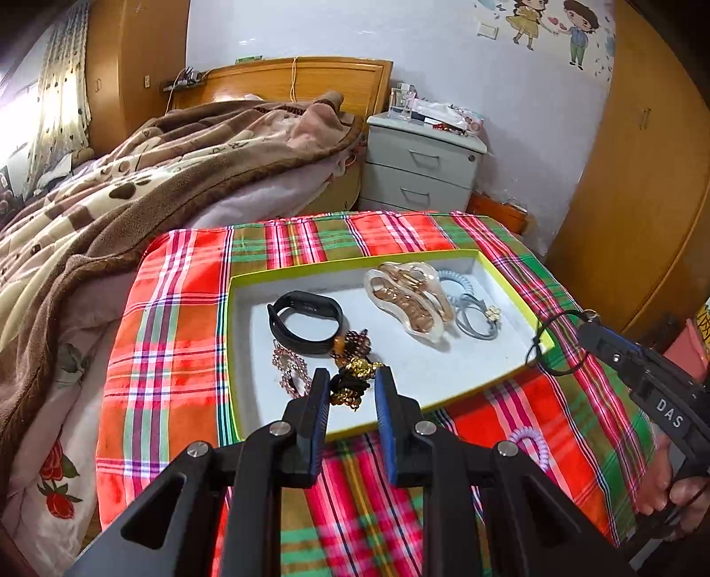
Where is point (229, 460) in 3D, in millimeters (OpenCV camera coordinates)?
(-37, 47, 68)

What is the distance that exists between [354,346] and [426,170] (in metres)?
0.813

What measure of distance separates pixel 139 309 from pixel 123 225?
0.226 meters

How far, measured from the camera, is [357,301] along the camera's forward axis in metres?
0.262

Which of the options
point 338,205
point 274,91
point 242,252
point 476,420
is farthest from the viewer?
point 274,91

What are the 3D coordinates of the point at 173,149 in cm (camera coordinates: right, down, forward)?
(-60.4, -52.9, 66.8)

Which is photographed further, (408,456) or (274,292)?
(274,292)

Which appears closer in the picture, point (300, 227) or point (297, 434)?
point (297, 434)

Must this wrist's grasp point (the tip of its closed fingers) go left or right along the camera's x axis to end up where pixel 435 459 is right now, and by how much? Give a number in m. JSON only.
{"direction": "right", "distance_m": 0.023}

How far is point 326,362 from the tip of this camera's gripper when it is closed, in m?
0.085

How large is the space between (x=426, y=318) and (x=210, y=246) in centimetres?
26.1

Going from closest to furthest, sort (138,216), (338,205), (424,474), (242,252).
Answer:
(424,474) < (242,252) < (138,216) < (338,205)

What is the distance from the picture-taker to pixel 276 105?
85.8 cm

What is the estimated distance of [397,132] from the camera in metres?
0.743

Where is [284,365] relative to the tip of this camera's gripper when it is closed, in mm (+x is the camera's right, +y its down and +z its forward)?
(-51, 11, 72)

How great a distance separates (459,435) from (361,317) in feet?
0.437

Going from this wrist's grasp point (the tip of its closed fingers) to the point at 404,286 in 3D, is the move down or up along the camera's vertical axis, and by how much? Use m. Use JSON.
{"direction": "up", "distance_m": 0.050}

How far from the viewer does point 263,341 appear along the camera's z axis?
0.221 meters

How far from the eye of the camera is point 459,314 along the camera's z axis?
0.266 metres

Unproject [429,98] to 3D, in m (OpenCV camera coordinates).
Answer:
(0.365, -0.966, 0.967)

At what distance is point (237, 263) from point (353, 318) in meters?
0.145

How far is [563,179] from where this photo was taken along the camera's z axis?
3.100 ft

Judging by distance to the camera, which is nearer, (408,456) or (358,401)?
(408,456)

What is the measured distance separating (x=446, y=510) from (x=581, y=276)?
4.622 ft

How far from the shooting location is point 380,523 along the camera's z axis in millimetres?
133

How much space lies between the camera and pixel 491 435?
17.9 cm

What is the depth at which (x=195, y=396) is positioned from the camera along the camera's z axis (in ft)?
0.580
